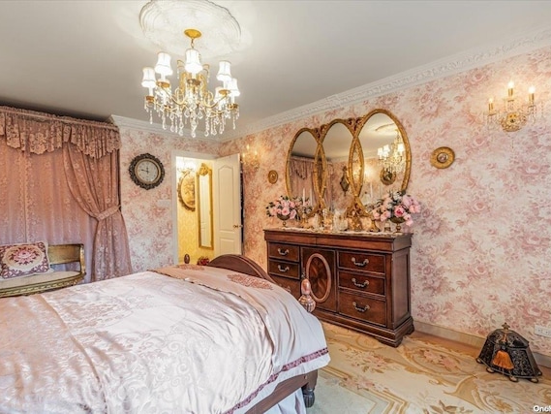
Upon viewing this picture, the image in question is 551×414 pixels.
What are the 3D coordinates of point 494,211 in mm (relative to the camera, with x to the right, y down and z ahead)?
(1896, 41, 2390)

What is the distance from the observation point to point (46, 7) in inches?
70.4

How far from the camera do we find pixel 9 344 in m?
1.18

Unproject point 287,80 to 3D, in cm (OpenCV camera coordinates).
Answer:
(12, -132, 290)

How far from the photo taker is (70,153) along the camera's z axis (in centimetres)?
361

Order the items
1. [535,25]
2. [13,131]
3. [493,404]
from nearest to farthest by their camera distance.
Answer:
[493,404]
[535,25]
[13,131]

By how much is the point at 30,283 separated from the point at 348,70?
3.95 m

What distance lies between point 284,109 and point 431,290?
278 centimetres

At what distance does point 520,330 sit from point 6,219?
208 inches

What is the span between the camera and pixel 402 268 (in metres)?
2.76

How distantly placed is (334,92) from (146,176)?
9.64 ft

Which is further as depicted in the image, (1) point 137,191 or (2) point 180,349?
(1) point 137,191

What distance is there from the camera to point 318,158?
3.66 meters

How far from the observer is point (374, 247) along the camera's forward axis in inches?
105

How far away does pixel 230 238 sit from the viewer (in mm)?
4550

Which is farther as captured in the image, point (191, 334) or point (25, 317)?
point (25, 317)

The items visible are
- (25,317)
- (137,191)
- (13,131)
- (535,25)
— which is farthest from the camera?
(137,191)

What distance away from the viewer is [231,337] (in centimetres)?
130

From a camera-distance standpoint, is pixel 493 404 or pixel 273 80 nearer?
pixel 493 404

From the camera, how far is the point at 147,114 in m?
3.87

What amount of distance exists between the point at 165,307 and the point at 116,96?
278 centimetres

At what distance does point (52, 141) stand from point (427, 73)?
432cm

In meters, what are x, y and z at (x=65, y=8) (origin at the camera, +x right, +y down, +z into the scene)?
(-1.35, -1.27, 1.80)
